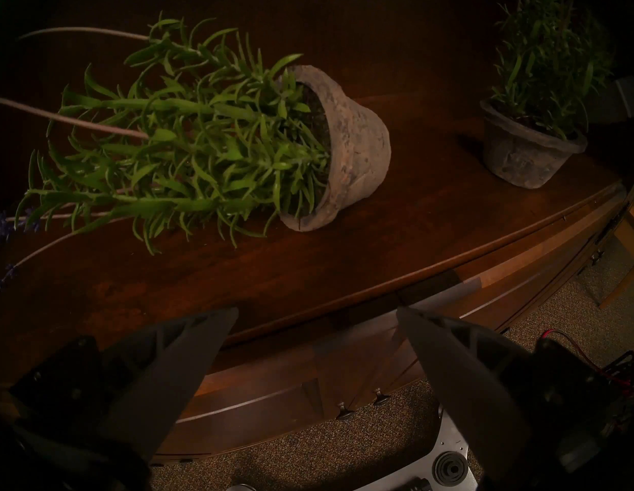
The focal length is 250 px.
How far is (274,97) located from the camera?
113 millimetres

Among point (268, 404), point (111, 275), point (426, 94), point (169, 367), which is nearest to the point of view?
point (169, 367)

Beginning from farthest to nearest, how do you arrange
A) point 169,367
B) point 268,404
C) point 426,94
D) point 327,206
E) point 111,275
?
point 426,94 > point 268,404 > point 111,275 > point 327,206 > point 169,367

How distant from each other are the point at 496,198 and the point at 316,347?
0.616 ft

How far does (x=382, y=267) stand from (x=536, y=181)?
17.1 cm

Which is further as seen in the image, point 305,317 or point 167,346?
point 305,317

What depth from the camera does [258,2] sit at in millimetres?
218

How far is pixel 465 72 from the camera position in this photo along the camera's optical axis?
0.357 meters

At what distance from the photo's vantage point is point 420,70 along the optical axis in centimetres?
33.6

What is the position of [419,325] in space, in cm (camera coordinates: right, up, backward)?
(4.1, -3.2, -9.7)

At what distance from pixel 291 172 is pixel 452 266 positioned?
4.84 inches

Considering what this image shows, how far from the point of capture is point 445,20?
0.933 feet

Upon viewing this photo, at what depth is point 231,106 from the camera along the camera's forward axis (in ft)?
0.325

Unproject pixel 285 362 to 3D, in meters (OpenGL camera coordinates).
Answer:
(-0.017, -0.065, -0.133)

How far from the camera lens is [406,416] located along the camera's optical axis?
703 millimetres

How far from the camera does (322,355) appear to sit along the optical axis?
0.459 feet

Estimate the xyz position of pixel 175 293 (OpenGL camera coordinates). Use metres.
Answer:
(-0.088, -0.030, -0.147)

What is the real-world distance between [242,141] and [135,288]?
124 millimetres

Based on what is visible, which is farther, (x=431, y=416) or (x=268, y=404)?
(x=431, y=416)

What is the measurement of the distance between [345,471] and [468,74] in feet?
3.232

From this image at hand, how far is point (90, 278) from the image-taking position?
0.511 ft

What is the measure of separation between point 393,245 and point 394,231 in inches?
0.53

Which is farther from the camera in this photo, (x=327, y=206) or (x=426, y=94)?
(x=426, y=94)
